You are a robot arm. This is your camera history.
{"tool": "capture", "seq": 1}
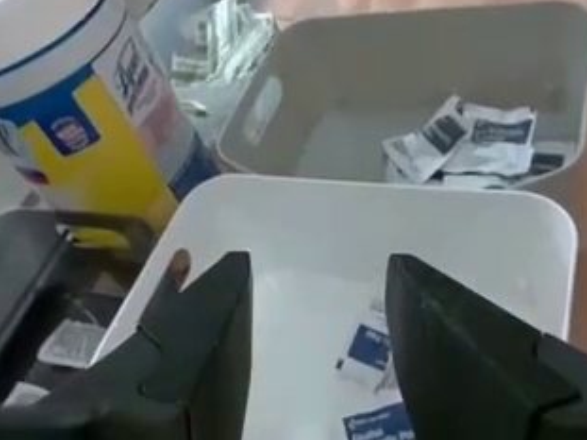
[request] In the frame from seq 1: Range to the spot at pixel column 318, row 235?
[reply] About 0.337 metres.
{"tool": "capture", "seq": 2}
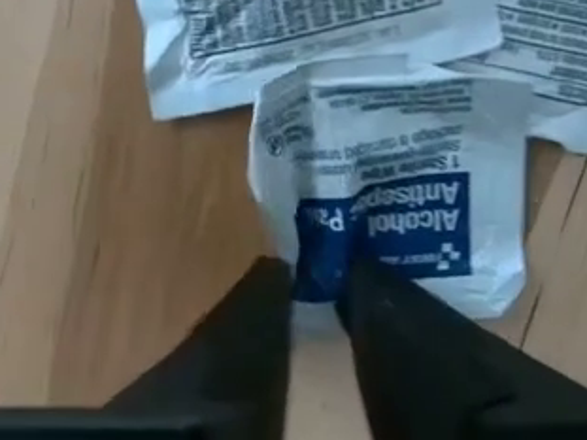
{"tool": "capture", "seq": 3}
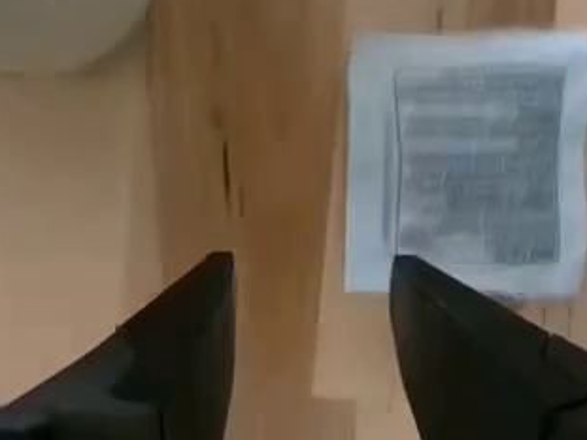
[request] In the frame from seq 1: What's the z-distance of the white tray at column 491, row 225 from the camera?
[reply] I'd say 0.281 metres.
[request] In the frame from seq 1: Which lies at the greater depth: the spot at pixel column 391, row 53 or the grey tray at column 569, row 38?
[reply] The spot at pixel column 391, row 53, it's more distant.
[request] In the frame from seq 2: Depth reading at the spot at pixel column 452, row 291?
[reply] Maybe 0.087 metres.
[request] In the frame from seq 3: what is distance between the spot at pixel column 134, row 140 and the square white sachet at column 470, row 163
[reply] Looks like 0.071 metres.
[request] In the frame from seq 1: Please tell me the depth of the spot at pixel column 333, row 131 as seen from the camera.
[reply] 0.446 metres.
